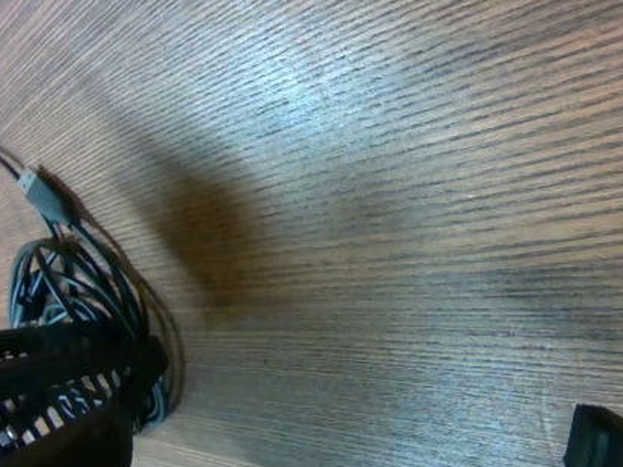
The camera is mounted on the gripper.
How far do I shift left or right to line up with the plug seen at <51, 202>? 15.6 centimeters left
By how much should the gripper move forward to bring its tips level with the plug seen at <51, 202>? 16.4 centimeters
